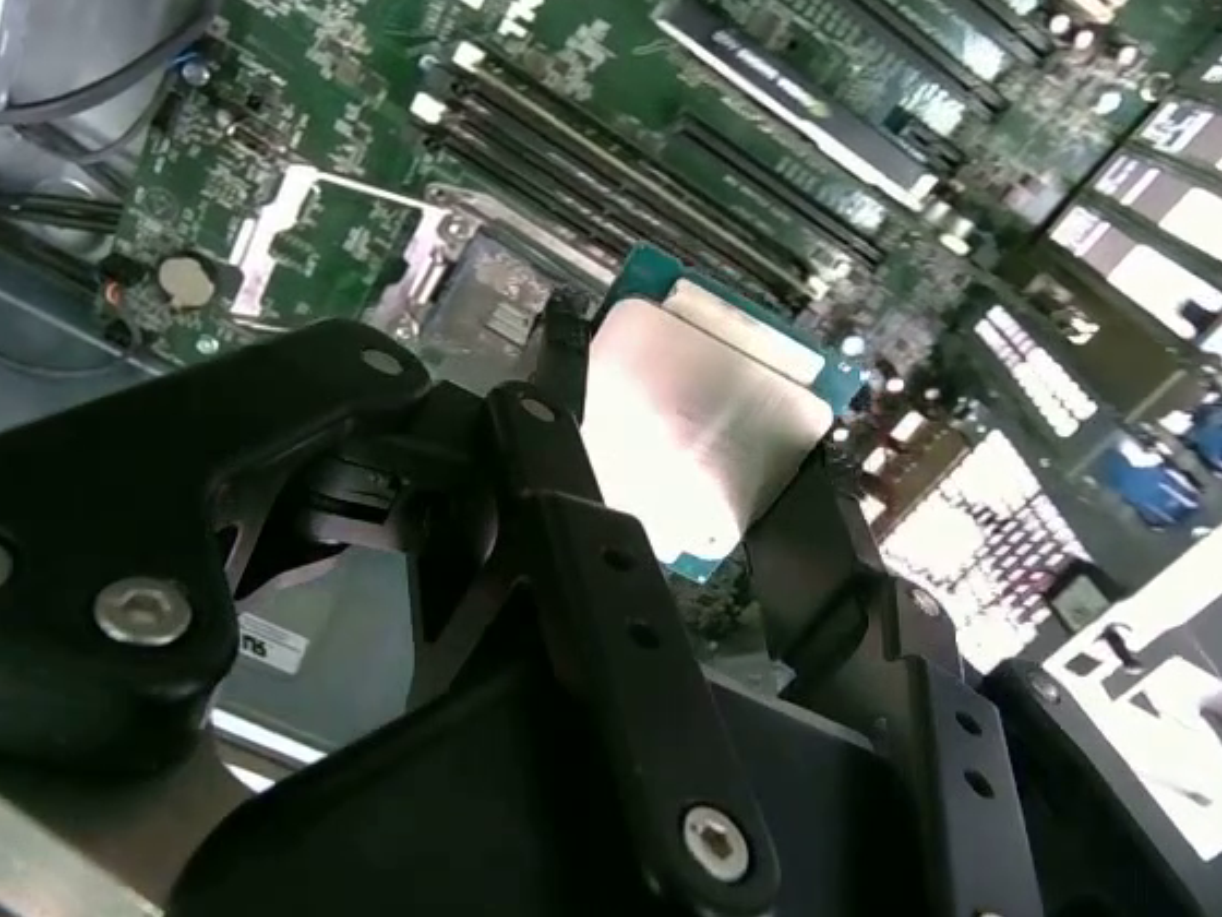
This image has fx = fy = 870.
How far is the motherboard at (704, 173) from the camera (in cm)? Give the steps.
True size ≈ 33.9 cm
Edges: (140, 173), (1092, 173)
Size in the image = 1092 - 140 = 952 px
Depth = focal length × true size / size in the image = 870 × 33.9 / 952 = 31.0 cm
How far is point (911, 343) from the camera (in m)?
0.34
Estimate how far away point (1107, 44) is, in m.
0.28
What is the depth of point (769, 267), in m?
0.32
